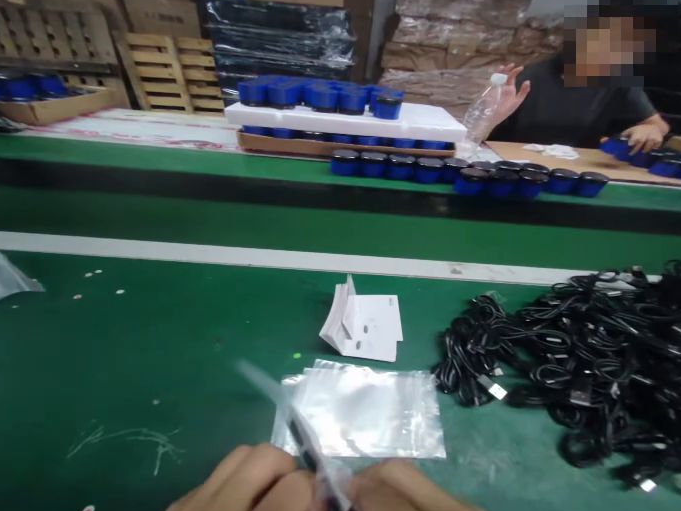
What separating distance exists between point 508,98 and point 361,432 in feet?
3.027

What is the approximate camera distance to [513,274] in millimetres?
415

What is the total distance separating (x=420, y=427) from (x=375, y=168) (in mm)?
598

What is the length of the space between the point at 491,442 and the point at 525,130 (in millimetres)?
1133

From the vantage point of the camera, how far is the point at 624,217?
2.380 feet

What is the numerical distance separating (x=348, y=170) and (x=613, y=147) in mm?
679

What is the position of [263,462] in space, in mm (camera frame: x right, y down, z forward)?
(-41, 147, 173)

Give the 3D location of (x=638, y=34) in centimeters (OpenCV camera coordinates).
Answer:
(67.5, -66.5, 65.1)

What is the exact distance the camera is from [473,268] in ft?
1.386

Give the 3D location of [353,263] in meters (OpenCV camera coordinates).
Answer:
(0.018, 0.014, 0.411)

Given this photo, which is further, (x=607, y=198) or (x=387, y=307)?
(x=607, y=198)

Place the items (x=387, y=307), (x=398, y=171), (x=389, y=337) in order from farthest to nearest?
(x=398, y=171) > (x=387, y=307) > (x=389, y=337)

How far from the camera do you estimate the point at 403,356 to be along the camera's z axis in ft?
1.000

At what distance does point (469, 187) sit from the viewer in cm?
63.0

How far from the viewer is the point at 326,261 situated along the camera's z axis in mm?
415

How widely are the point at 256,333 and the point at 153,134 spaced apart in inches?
29.51

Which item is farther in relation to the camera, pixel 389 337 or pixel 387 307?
pixel 387 307

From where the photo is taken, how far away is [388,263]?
41.7 centimetres

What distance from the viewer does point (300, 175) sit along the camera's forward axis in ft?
2.095

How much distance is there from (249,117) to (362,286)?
1.915 ft

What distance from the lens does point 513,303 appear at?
1.207ft

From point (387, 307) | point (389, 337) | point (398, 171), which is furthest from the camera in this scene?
point (398, 171)
